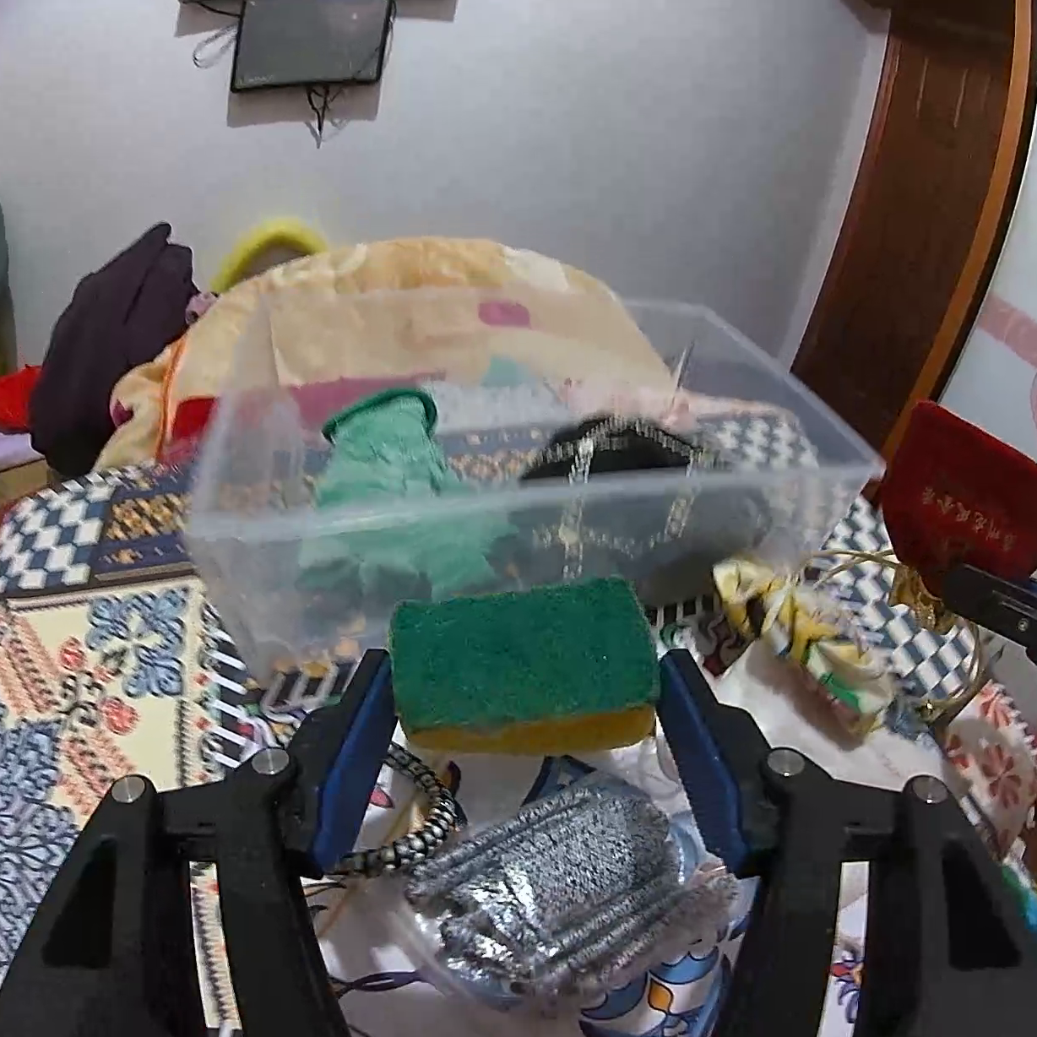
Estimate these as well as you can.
**Question:** If a background remover erased everything farther away than the nearer of the green glove and the sponge, would the green glove be erased?
**Answer:** yes

**Question:** Which would a tape measure from the camera show a smaller reading for, the sponge or the green glove?
**Answer:** the sponge

**Question:** Of the sponge or the green glove, which would a left-moving sweep hit last?
**Answer:** the green glove

**Question:** Which side of the green glove is the inner side, facing the sponge, in the image, left or right?
**Answer:** right

